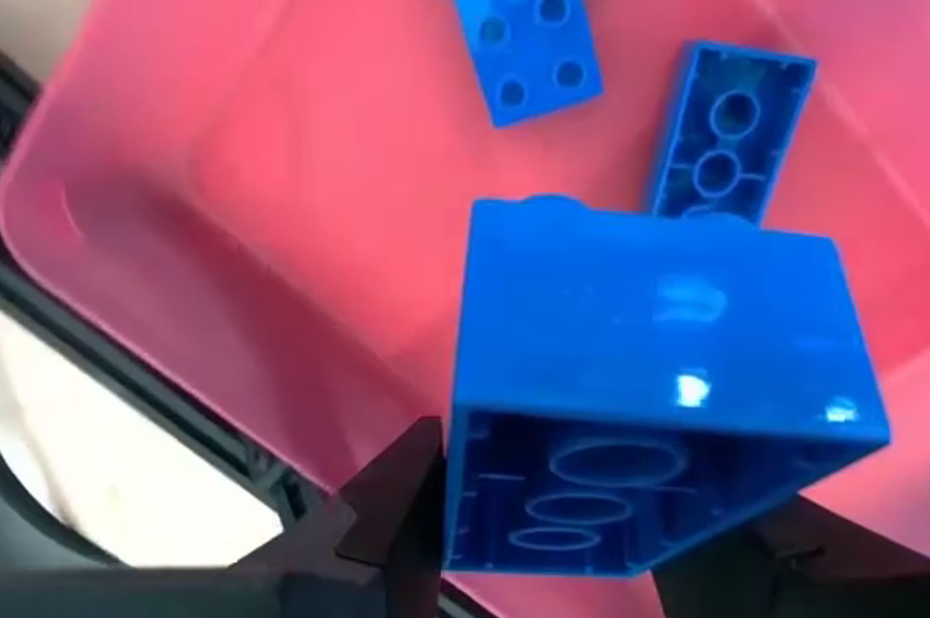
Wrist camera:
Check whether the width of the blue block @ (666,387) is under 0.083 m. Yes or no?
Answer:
yes
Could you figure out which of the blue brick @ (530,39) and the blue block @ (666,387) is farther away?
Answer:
blue brick
